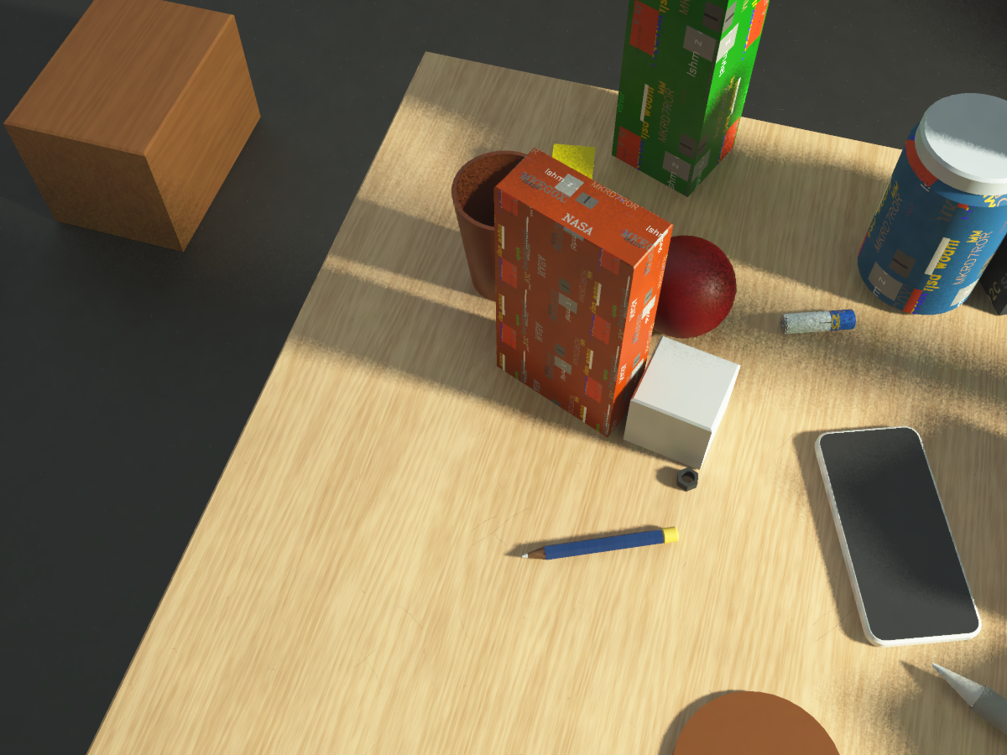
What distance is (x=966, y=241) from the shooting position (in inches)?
28.08

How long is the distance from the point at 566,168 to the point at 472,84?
0.328 meters

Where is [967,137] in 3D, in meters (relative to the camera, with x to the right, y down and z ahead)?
(0.289, -0.150, 0.689)

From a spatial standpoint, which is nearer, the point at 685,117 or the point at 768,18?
the point at 685,117

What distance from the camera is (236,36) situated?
6.421 feet

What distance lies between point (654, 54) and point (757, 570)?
356 millimetres

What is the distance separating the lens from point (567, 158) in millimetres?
829

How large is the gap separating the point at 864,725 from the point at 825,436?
0.185 m

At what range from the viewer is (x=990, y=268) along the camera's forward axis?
0.788m

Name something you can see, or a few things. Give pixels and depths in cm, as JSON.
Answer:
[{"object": "pencil", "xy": [605, 544], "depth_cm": 68.9}, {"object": "block", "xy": [680, 402], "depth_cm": 69.1}]

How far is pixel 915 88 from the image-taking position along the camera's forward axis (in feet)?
7.140

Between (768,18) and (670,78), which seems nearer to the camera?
(670,78)

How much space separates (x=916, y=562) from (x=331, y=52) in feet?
6.023

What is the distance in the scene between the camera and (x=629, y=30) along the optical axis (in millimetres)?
765

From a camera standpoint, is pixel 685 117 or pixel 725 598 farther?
pixel 685 117

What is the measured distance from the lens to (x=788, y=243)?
826 millimetres

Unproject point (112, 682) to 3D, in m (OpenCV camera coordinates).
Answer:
(-0.552, 0.430, 1.562)

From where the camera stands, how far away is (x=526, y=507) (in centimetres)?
71.3
